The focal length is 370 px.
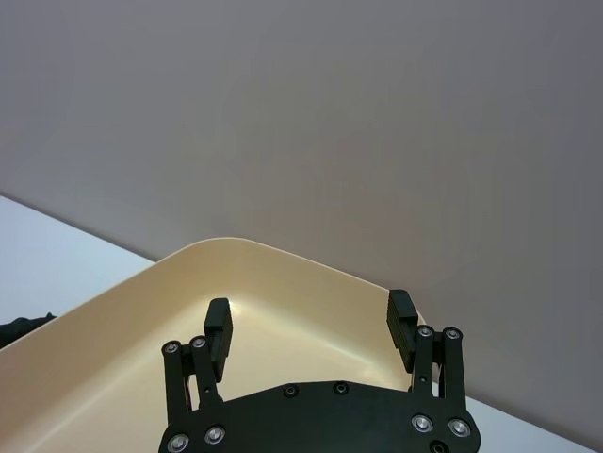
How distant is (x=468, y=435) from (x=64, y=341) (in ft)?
0.951

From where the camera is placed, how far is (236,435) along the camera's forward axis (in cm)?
10.1

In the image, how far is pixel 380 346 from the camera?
33.7 cm

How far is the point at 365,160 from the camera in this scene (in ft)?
0.938

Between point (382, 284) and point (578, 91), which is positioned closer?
point (578, 91)

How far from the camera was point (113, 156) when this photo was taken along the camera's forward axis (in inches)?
16.68

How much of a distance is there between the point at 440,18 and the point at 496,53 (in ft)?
0.129

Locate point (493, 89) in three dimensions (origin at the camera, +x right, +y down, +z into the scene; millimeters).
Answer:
(117, -84, 226)

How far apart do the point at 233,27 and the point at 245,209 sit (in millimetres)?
159

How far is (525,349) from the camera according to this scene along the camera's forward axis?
0.950 feet

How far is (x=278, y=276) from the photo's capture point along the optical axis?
1.201 ft

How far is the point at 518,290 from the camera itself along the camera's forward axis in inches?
10.73

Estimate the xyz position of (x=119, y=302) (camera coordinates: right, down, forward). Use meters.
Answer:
(-0.158, 0.065, 0.315)

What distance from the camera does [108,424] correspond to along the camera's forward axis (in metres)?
0.282

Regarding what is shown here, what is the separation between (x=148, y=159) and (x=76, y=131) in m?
0.112

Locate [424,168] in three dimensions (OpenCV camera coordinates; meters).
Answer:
(0.087, -0.042, 0.267)

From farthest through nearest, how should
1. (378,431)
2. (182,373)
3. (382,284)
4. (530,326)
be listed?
(382,284) > (530,326) > (182,373) > (378,431)

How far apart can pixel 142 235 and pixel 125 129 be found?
0.137 meters

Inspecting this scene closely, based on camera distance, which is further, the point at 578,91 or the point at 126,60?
the point at 126,60

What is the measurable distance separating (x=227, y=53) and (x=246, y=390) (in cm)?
28.2

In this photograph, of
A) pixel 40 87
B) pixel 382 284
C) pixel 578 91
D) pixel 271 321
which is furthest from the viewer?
pixel 40 87

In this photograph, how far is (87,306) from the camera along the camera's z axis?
291mm

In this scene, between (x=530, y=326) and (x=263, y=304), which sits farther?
(x=263, y=304)
